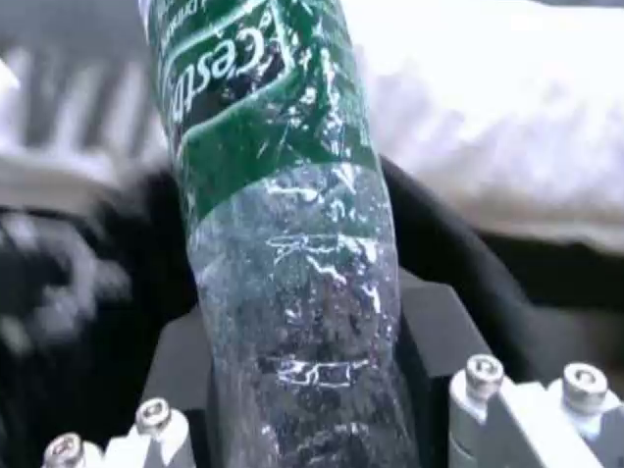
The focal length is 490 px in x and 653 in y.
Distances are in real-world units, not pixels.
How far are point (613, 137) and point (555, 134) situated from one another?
0.388ft

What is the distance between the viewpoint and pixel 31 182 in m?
0.530

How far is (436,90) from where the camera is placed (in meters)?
0.669

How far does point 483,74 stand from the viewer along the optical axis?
2.289 feet

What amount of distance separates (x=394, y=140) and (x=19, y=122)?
0.459 metres

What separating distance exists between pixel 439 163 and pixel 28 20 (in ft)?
1.721

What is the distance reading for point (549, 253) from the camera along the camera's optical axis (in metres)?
0.868

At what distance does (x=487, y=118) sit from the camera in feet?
2.301

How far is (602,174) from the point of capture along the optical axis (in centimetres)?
80.1

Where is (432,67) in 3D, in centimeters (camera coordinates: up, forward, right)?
(17.0, 66.4, 16.2)

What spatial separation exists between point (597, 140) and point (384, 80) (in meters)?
0.389

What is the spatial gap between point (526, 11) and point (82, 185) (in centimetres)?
69.5

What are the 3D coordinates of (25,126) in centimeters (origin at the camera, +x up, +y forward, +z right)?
(8.8, 49.9, -31.4)

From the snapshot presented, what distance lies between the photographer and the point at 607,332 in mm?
1141

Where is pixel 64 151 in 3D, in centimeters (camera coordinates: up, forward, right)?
(7.0, 52.0, -28.0)

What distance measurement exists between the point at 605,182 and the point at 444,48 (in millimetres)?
345

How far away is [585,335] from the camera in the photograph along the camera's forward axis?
43.49 inches

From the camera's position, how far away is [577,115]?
0.774m
